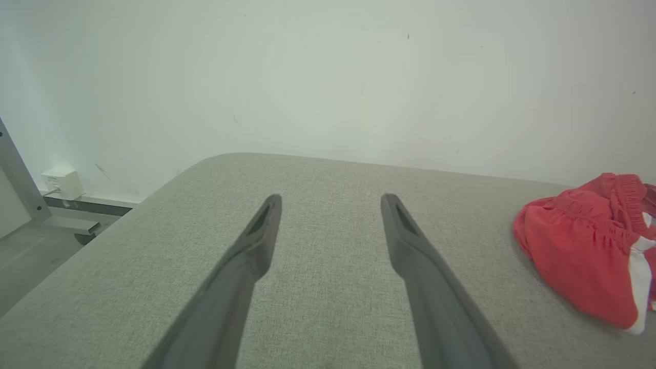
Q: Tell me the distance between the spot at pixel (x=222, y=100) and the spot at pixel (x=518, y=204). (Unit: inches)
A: 26.8 inches
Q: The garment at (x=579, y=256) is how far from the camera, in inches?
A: 9.0 inches
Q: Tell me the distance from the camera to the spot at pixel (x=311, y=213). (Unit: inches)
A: 13.0 inches
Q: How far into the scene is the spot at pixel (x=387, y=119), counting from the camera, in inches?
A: 24.7 inches
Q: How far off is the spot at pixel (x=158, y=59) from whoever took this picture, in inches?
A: 23.8 inches
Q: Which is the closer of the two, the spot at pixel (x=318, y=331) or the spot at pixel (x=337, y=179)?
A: the spot at pixel (x=318, y=331)
